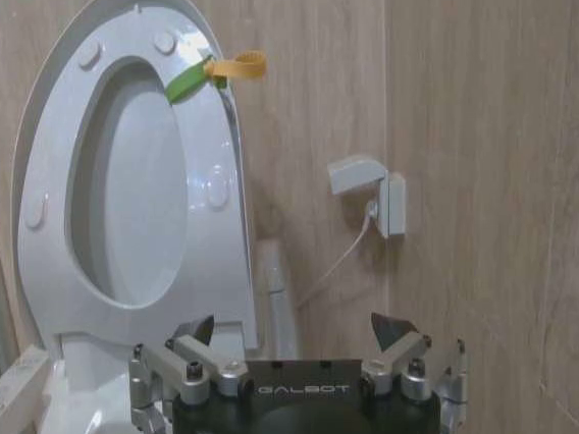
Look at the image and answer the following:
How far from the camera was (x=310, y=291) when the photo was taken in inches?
34.59

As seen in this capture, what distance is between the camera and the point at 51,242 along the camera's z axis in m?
0.51

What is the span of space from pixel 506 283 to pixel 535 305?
0.146ft

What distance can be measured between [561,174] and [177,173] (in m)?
0.51

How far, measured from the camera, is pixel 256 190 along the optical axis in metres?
0.86

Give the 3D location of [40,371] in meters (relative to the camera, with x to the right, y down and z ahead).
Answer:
(-0.417, 0.193, 0.526)

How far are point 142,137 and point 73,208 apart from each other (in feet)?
0.47

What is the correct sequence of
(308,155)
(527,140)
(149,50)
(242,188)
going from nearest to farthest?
(527,140) < (242,188) < (149,50) < (308,155)

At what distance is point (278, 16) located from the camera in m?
0.80

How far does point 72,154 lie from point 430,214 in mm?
600

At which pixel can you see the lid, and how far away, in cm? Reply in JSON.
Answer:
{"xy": [55, 107], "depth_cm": 54.7}

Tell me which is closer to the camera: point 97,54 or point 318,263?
point 97,54

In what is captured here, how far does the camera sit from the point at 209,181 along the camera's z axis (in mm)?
486

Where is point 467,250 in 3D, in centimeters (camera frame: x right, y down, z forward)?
(23.2, 3.2, 43.1)

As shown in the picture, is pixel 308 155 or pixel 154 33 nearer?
pixel 154 33

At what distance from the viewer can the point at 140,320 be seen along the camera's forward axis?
1.611ft

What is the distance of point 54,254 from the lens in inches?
19.85

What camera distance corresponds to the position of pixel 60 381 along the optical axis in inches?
20.52
